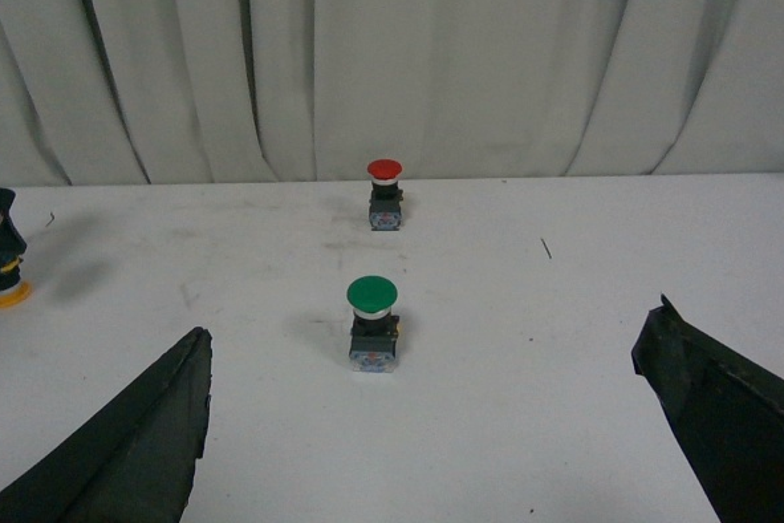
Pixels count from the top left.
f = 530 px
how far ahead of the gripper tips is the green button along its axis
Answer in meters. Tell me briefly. About 0.248m.
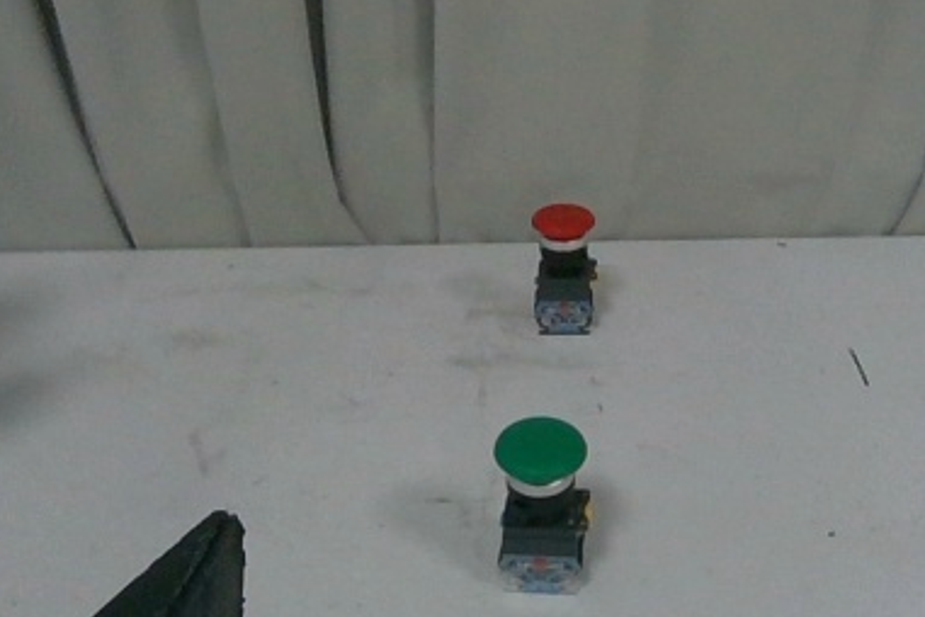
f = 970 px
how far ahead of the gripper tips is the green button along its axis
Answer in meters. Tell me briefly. About 0.247m.
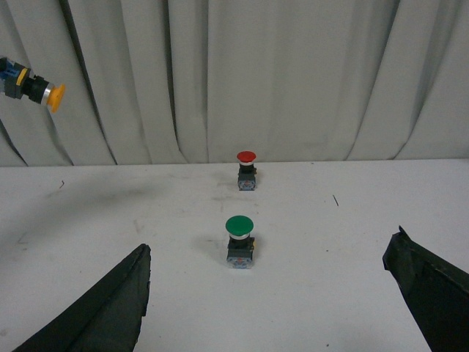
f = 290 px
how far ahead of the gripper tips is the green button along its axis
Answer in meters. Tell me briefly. About 0.248m.
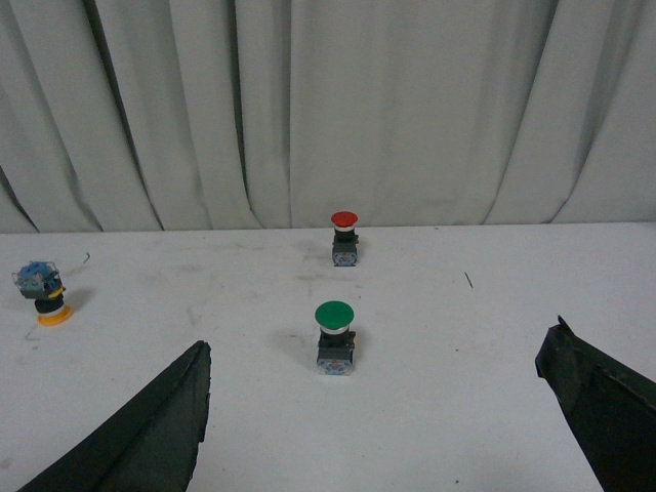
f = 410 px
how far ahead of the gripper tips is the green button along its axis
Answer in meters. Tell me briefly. About 0.249m.
